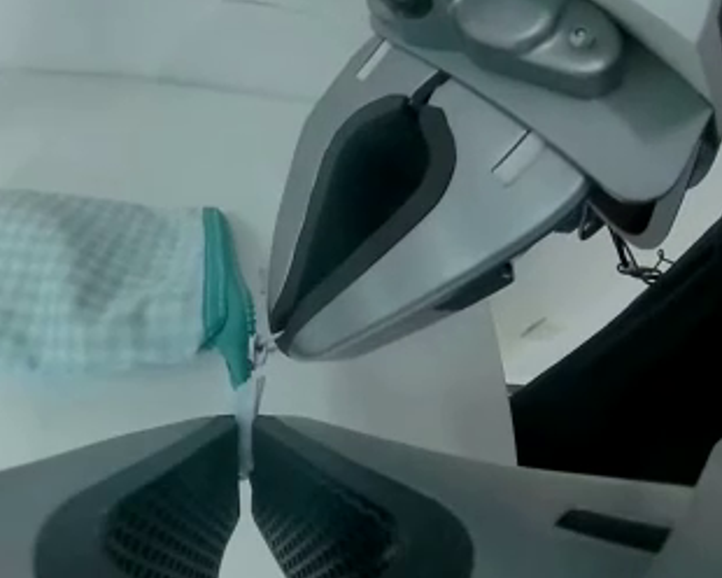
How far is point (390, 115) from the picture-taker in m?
0.10

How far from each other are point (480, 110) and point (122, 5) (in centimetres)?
42.2

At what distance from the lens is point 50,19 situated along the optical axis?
9.30 inches

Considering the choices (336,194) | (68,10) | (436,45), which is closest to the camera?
(436,45)

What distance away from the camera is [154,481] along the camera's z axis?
0.06 metres

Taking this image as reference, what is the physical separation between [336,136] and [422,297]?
6.4cm

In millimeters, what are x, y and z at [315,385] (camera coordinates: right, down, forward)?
(-26, 58, 210)

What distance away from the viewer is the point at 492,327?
276mm

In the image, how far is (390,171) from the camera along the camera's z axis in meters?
0.13

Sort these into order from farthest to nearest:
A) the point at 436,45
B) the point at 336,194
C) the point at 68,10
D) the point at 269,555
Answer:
the point at 68,10, the point at 269,555, the point at 336,194, the point at 436,45

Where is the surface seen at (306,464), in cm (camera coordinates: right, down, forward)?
(-1.3, 4.7, 9.0)

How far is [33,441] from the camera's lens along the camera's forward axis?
13.1 centimetres

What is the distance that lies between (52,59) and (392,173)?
487 mm

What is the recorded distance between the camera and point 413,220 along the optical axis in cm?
9.9

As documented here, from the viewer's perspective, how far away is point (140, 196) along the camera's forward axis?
0.24m

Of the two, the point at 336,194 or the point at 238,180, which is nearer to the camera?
the point at 336,194

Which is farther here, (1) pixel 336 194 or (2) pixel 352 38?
(2) pixel 352 38

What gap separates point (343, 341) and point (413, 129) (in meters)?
0.07

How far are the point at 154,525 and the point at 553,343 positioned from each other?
38.01 inches

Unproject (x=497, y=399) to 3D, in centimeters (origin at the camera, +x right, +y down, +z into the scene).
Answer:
(9.4, 7.5, 24.4)

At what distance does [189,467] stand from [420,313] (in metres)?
0.07

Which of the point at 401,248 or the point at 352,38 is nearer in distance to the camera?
the point at 401,248

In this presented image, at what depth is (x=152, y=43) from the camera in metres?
0.29
